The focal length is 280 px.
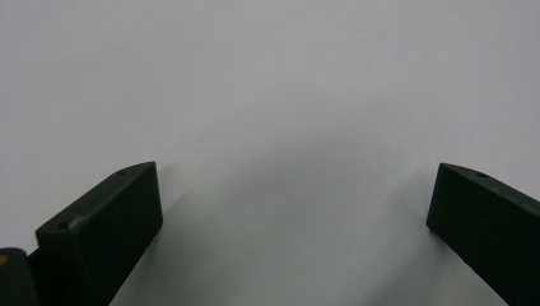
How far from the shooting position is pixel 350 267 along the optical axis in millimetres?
93

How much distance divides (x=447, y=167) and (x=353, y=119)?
47 mm

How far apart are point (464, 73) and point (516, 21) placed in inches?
2.06

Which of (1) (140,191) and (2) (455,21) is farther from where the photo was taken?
(2) (455,21)

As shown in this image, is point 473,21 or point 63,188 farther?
point 473,21

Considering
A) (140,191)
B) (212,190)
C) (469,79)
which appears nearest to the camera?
(140,191)

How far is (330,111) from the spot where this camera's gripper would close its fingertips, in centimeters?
3.1

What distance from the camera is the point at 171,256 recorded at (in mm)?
95

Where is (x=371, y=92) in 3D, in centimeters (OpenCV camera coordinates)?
(4.6, -2.7, 12.5)

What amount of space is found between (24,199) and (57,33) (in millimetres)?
92

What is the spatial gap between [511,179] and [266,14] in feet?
0.441

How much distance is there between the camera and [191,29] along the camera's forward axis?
144 millimetres

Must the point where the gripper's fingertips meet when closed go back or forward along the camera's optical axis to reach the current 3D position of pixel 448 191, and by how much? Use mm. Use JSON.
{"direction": "back", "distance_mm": 36}

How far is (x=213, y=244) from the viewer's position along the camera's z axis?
9.7cm

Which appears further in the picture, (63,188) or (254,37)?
(254,37)

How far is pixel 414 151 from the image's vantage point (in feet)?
0.367

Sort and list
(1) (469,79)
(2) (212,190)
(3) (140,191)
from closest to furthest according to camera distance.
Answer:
(3) (140,191) < (2) (212,190) < (1) (469,79)

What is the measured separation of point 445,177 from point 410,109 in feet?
0.165

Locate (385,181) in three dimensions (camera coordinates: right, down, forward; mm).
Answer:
(44, 11, 106)

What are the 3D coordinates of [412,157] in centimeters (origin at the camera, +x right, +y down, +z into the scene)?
(5.7, 0.2, 11.0)

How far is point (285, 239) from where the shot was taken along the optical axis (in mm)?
97

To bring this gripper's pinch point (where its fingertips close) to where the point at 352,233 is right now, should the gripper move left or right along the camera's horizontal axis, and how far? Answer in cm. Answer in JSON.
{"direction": "right", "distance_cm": 1.9}

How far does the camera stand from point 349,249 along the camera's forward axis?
0.095m

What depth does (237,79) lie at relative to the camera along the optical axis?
129mm

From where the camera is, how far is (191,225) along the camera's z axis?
0.100 metres

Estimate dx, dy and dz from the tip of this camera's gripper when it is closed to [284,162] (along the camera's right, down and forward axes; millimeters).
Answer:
(-4, -4, -4)

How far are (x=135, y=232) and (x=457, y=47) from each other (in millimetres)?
162
